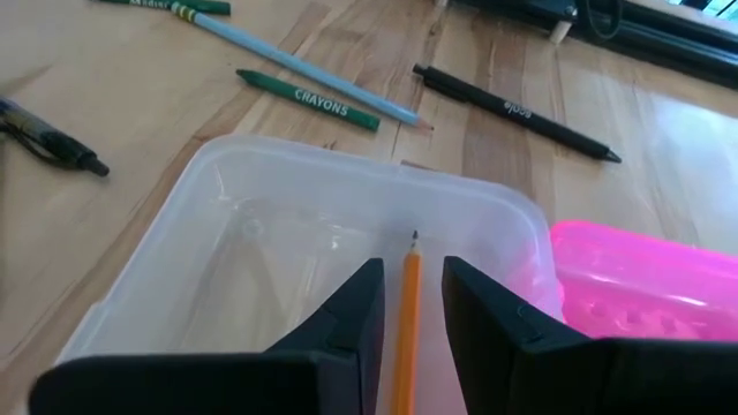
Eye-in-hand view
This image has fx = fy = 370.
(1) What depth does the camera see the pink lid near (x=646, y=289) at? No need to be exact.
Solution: Looks like 17 cm.
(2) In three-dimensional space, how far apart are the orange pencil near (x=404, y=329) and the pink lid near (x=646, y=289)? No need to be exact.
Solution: Approximately 11 cm.
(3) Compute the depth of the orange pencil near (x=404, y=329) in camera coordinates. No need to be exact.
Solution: About 14 cm.
